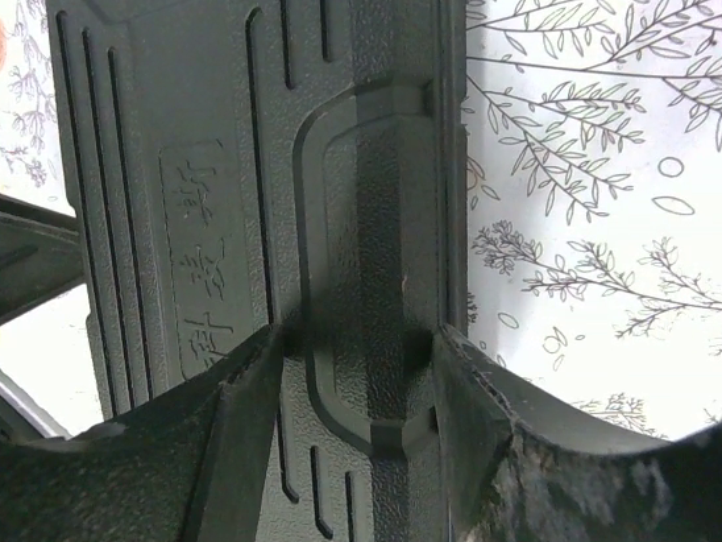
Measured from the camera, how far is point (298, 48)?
12.9 centimetres

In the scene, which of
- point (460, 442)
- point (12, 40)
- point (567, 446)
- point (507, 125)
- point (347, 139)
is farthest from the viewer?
point (12, 40)

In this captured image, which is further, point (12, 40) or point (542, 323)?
point (12, 40)

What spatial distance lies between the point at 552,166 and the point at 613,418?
3.40 inches

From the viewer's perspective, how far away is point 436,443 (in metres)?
0.143

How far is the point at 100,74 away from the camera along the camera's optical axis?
0.570ft

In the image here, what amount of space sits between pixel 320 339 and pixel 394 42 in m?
0.076

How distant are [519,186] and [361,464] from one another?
0.103m

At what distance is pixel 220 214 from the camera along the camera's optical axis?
0.154 metres

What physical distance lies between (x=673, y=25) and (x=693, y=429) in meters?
0.121

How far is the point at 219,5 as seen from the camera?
0.141 m

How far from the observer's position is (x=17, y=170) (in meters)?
0.326

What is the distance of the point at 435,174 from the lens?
13.7 centimetres

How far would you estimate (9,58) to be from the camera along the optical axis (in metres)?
0.307

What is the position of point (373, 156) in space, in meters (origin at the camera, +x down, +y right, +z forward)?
(-0.028, 0.003, 0.125)

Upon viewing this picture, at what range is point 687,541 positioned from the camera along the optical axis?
39 millimetres

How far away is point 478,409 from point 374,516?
6.4 centimetres

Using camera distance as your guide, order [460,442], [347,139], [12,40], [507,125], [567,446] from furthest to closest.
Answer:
1. [12,40]
2. [507,125]
3. [347,139]
4. [460,442]
5. [567,446]

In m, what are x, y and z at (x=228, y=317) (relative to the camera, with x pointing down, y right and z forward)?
(0.014, -0.040, 0.157)

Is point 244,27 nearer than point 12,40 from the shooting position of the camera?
Yes

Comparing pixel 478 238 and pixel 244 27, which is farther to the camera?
pixel 478 238

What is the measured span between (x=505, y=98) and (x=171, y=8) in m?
0.107

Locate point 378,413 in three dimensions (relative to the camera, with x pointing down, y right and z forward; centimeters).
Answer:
(3.6, 0.5, 13.2)
